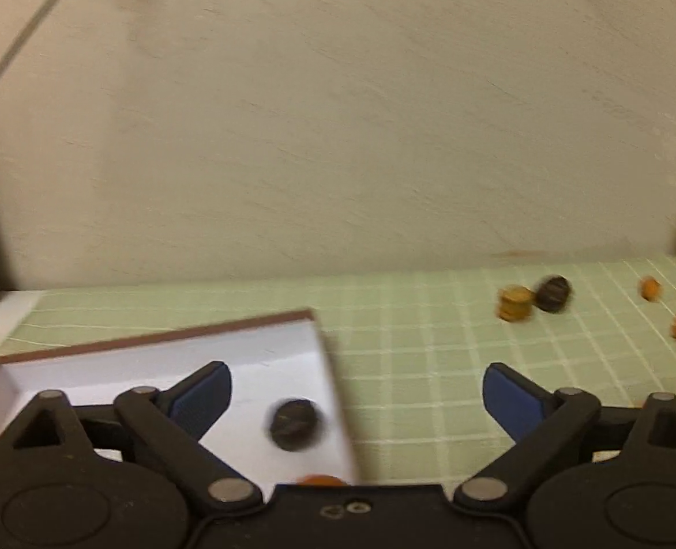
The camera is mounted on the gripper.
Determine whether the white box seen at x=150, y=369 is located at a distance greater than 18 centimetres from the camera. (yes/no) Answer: yes
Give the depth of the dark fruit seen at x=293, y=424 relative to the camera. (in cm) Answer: Relative to the camera, the dark fruit seen at x=293, y=424 sits at a depth of 26.8 centimetres.
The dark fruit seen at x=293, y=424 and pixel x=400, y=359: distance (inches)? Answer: distance from the dark fruit seen at x=293, y=424 to pixel x=400, y=359 is roughly 4.8 inches
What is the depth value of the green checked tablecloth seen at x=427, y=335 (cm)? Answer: The depth of the green checked tablecloth seen at x=427, y=335 is 38.0 centimetres.
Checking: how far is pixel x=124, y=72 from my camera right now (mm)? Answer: Seen from the camera, pixel x=124, y=72 lies at a depth of 430 millimetres.
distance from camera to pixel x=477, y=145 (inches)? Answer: In this image, the depth of pixel x=477, y=145 is roughly 17.3 inches.
